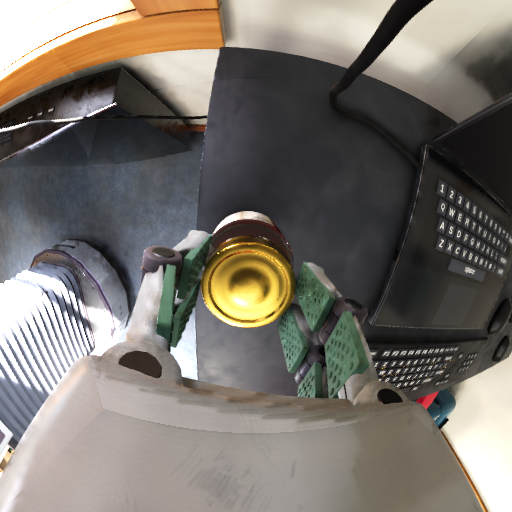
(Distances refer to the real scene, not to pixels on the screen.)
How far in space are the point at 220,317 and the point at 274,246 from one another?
0.183ft

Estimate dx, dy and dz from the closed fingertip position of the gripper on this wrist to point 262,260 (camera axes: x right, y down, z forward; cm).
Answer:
(0.9, -2.1, 0.2)

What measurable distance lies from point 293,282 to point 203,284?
0.05 metres

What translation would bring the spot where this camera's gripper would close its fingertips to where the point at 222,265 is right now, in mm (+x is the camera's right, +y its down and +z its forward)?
(-14, -18, 2)

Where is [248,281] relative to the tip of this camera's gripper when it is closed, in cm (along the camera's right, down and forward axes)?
(0.1, -0.8, 0.5)

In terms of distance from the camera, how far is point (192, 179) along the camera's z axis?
894mm

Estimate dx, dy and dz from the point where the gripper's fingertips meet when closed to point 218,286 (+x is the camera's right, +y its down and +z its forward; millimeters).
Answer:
(-17, -5, 6)

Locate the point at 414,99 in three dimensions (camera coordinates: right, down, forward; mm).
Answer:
(194, -191, 179)

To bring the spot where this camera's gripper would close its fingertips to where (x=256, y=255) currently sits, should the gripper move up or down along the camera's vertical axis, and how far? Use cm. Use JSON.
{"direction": "up", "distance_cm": 2.4}

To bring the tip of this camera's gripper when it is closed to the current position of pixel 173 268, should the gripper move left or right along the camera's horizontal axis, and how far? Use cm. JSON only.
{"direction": "left", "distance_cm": 2.4}

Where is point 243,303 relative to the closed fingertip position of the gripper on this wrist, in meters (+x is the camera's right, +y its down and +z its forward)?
(-0.003, 0.006, 0.010)

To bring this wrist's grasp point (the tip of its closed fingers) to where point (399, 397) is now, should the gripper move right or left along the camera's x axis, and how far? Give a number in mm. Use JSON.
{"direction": "right", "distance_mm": 41}

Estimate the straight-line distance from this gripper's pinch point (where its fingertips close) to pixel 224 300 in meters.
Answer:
0.02

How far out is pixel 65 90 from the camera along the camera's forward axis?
9.57 inches

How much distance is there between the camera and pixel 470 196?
20.2 cm

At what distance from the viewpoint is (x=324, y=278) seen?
0.381ft

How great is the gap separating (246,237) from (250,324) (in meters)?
0.06

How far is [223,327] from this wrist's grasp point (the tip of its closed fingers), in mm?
150

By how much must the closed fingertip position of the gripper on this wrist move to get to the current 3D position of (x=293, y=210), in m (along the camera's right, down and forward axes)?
(0.042, -0.069, 0.093)

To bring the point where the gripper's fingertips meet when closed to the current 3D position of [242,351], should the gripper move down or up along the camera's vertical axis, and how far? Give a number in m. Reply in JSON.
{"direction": "down", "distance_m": 0.099}
